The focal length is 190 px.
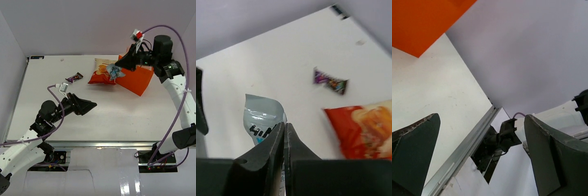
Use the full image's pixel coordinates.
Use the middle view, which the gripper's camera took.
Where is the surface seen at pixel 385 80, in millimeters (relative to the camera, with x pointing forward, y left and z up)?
(601, -293, 54)

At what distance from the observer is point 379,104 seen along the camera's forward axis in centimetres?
46.6

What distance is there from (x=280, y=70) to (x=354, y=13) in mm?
411

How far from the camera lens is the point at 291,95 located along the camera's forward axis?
62.7 centimetres

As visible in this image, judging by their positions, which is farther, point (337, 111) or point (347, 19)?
point (347, 19)

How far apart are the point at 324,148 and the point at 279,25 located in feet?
2.019

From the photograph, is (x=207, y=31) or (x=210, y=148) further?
(x=207, y=31)

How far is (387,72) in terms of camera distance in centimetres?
61.7

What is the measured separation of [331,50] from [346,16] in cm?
19.3

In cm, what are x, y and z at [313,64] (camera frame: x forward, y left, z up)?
(68.1, -7.1, 11.9)

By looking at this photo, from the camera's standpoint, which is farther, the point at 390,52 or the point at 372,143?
the point at 390,52

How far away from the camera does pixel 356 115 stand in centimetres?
45.2

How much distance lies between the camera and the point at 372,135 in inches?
16.61

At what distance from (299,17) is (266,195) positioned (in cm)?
92.3

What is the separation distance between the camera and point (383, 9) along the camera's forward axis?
0.664m

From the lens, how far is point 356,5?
2.609 ft

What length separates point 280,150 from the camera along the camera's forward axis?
0.296 ft
